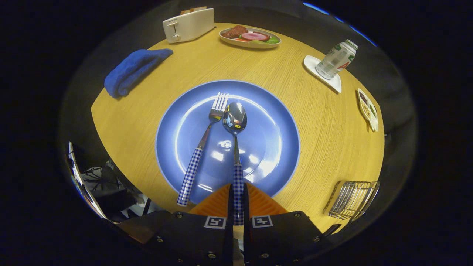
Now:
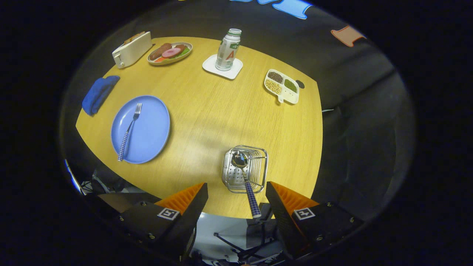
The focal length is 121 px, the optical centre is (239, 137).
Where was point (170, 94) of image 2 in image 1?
[275, 91]
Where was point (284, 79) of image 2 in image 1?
[368, 102]
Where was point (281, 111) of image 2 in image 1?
[369, 137]
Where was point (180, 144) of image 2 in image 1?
[297, 175]
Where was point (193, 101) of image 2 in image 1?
[310, 111]
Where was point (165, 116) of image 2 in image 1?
[282, 129]
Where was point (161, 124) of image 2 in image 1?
[274, 140]
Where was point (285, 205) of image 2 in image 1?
on the gripper
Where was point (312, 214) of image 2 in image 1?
on the gripper
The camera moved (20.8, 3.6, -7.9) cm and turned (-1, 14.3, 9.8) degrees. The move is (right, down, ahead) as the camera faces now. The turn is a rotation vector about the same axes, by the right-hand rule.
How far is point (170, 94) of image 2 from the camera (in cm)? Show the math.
Match in image 1: (275, 91)
Lens distortion: too large to triangulate
Depth ~ 30.2 cm
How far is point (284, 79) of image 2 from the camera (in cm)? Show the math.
Match in image 1: (368, 102)
Lens distortion: too large to triangulate
Depth ~ 41.7 cm
